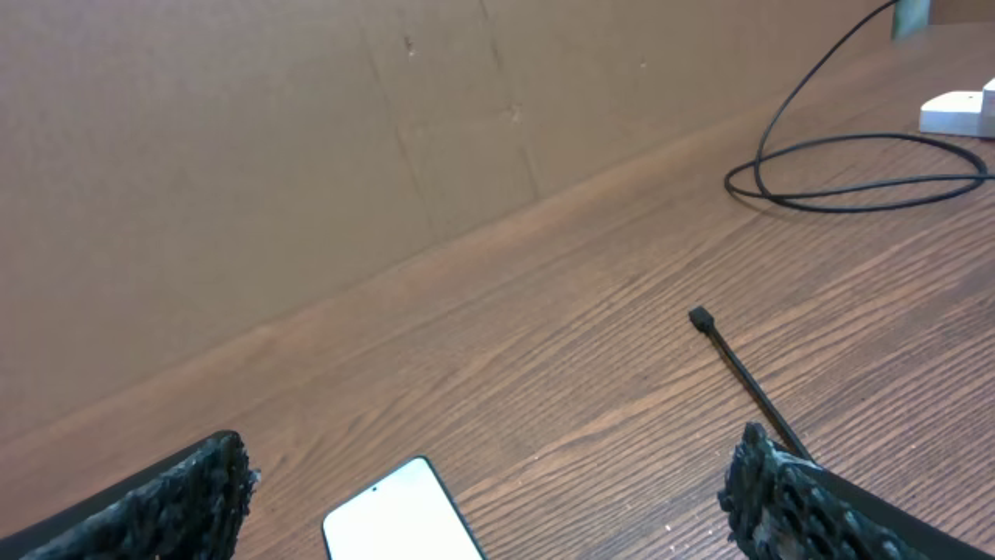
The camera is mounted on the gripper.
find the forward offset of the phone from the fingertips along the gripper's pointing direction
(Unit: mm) Approximately 130 mm.
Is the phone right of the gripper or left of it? Left.
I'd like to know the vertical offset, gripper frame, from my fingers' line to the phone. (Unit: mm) 182 mm down.
